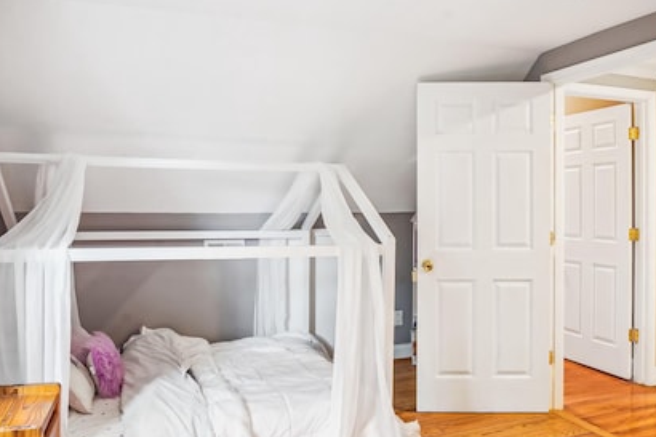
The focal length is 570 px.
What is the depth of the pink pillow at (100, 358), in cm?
289.3
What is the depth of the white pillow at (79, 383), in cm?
263.1
